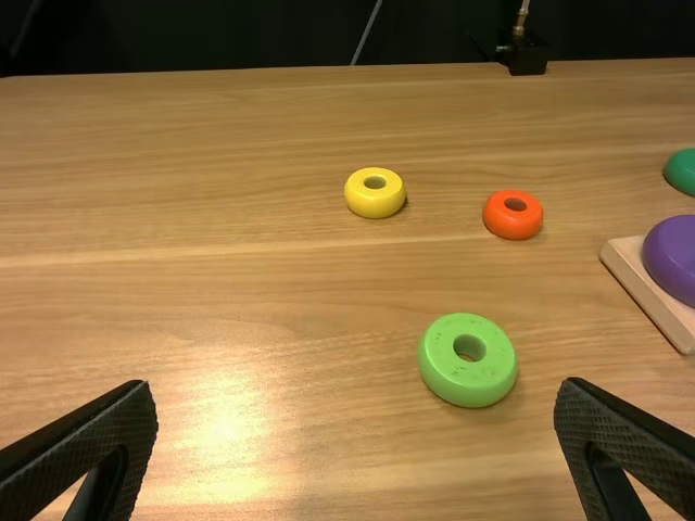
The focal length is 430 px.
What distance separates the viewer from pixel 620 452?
63 millimetres

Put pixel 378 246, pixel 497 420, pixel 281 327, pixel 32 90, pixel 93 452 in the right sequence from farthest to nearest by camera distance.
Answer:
pixel 32 90, pixel 378 246, pixel 281 327, pixel 497 420, pixel 93 452

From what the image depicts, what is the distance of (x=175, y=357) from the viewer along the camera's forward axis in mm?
243

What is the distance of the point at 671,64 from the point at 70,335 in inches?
29.59

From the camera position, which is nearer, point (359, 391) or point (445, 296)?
point (359, 391)

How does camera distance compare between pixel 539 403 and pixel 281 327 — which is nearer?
pixel 539 403

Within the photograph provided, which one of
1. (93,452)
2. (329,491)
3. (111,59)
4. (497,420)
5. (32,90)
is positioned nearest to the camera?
(93,452)

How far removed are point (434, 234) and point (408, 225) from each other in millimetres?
22

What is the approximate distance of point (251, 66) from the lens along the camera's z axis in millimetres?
566

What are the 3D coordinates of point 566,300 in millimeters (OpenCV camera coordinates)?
(139, 27, 273)

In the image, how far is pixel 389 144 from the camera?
415mm

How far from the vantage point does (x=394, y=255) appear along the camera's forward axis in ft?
0.998

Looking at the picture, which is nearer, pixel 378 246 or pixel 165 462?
pixel 165 462

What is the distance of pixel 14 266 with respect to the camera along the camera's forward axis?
29.6cm

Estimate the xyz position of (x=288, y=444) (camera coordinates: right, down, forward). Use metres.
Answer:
(-0.031, 0.091, 0.207)

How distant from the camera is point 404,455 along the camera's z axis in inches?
8.01

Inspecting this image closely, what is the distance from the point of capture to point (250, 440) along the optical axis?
20.9 centimetres

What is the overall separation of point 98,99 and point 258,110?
0.197 meters

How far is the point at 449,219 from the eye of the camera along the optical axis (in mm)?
333

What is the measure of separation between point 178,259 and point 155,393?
104 millimetres

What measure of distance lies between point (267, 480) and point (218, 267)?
14.8 centimetres

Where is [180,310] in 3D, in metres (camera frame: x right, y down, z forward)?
(-0.108, 0.033, 0.268)

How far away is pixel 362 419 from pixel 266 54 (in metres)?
0.504
